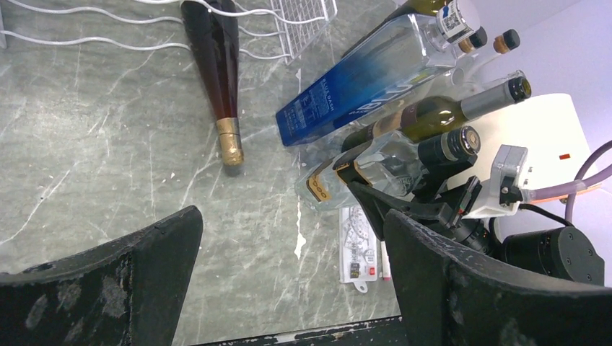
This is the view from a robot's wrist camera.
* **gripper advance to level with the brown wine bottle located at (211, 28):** 32.3 cm
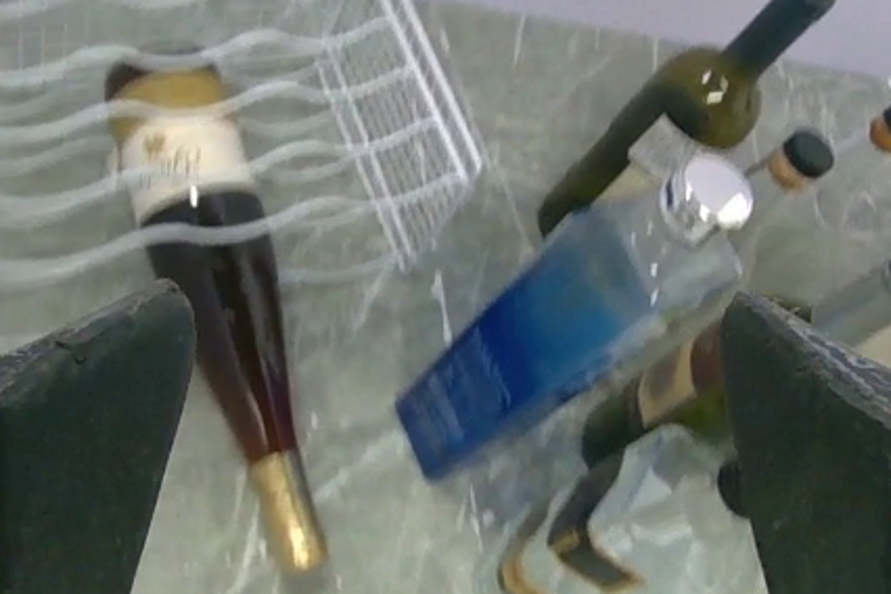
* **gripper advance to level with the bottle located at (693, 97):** 32.8 cm
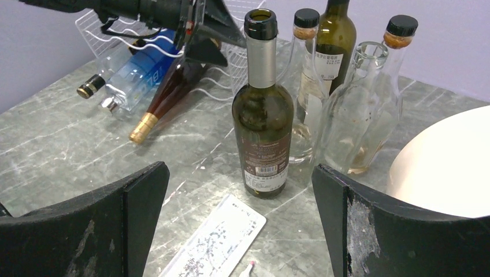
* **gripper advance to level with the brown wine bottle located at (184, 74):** 37.5 cm
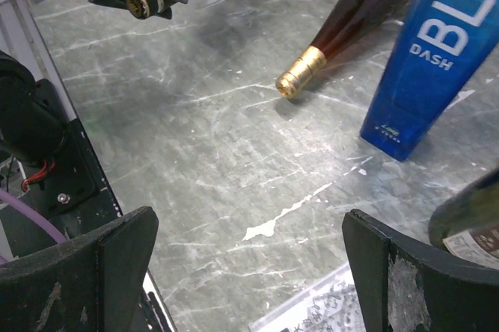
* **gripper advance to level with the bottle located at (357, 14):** 31.1 cm
